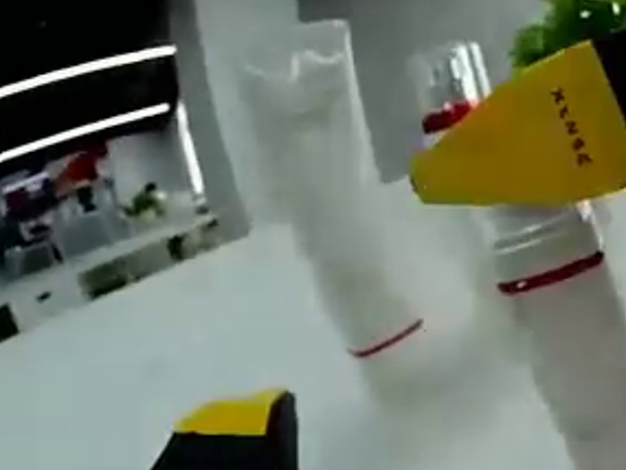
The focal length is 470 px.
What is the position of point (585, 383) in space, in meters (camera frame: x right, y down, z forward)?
(0.067, 0.041, 0.102)

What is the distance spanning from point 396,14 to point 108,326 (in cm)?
299.1

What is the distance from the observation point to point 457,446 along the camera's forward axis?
169 millimetres

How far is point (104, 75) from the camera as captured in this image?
4547 mm

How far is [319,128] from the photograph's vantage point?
0.676ft

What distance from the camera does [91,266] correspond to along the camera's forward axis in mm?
2389

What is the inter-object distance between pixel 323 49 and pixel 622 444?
20.1cm

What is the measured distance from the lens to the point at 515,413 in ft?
0.568

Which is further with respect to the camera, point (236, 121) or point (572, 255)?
point (236, 121)

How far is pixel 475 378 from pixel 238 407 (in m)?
0.143

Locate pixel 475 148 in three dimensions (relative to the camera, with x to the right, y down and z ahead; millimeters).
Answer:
(30, -16, 82)

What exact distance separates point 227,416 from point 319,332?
0.247 metres

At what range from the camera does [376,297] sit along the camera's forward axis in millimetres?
217

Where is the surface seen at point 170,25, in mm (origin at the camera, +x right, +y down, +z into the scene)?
(-1141, -1418, 3058)

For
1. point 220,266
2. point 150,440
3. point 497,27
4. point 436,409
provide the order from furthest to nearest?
point 497,27
point 220,266
point 150,440
point 436,409

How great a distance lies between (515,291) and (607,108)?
0.190 ft

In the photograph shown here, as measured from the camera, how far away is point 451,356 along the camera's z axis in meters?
0.243

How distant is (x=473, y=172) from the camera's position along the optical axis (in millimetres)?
85

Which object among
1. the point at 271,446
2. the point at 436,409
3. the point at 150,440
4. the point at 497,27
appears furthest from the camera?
the point at 497,27

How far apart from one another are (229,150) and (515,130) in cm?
277.3

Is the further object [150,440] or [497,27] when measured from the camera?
[497,27]

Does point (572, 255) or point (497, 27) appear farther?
point (497, 27)

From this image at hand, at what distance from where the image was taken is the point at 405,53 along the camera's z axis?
3006 mm
